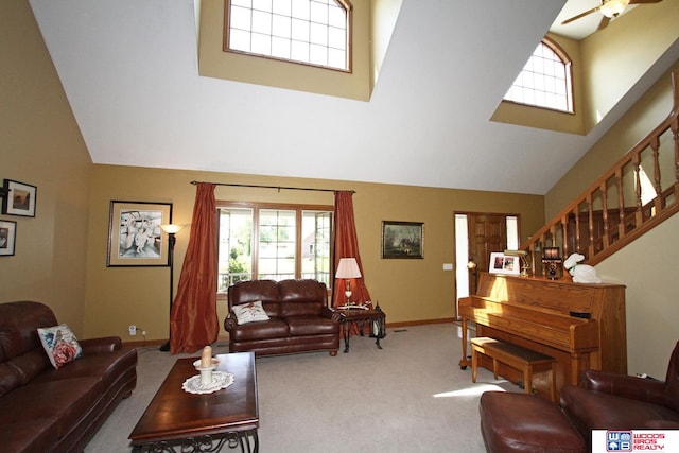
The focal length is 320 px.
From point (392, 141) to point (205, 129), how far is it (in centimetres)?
270

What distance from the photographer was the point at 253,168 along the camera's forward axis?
5.00 metres

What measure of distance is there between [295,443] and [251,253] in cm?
322

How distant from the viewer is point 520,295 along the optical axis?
3402mm

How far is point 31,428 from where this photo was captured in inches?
67.2

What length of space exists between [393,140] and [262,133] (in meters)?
1.96

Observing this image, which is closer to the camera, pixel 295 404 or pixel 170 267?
pixel 295 404

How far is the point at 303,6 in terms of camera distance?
14.5 feet

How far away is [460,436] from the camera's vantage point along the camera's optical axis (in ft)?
7.91

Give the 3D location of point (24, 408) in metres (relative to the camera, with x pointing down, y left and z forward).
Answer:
(1.08, 1.86, 1.90)

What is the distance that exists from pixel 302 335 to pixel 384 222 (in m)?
2.56

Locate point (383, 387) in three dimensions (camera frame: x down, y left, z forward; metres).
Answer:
(1.63, -0.44, 3.24)

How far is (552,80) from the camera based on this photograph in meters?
5.65

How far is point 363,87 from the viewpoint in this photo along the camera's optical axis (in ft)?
14.5

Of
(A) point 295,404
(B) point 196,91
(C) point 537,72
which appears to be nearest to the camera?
(A) point 295,404

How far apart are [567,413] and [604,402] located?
26 cm

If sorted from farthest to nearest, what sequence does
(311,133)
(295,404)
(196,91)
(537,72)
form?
(537,72), (311,133), (196,91), (295,404)

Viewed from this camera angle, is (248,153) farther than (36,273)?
Yes

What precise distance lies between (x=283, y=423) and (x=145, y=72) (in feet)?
12.9

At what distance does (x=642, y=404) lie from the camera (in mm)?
1947

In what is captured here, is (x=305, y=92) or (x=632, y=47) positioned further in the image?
(x=632, y=47)

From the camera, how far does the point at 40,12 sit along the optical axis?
10.4 feet

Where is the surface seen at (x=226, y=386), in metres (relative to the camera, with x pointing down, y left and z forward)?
(1.12, 0.79, 2.25)
